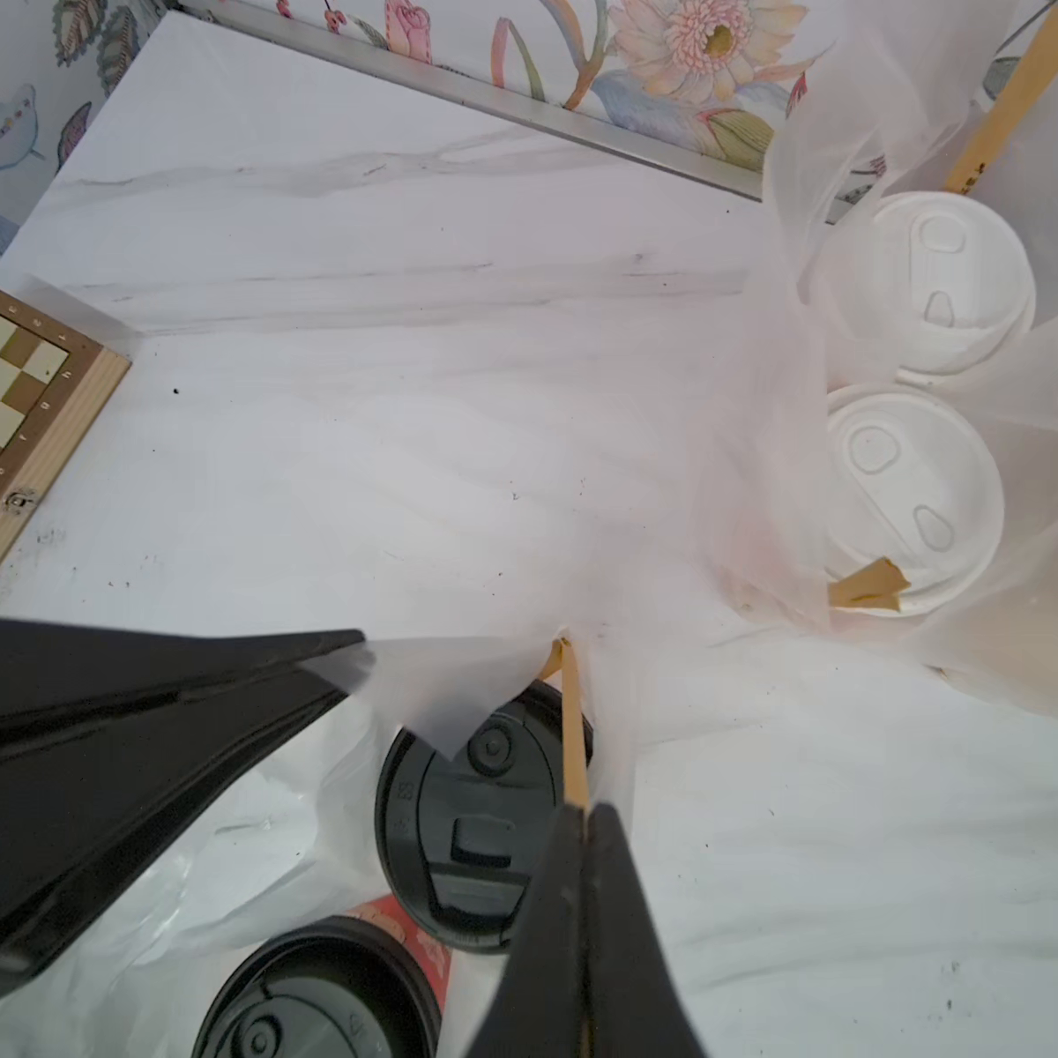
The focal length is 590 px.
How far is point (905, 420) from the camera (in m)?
0.234
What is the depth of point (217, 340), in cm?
46.5
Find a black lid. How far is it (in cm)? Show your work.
Pixel: (328, 994)
Opposite edges: (223, 987), (430, 987)
Size in the image = 430 − 223 = 207 px
Actual size ≈ 7.4 cm
Distance from the camera = focal length × actual size / size in the image = 590 × 7.4 / 207 = 21.1 cm
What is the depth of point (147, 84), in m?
0.531
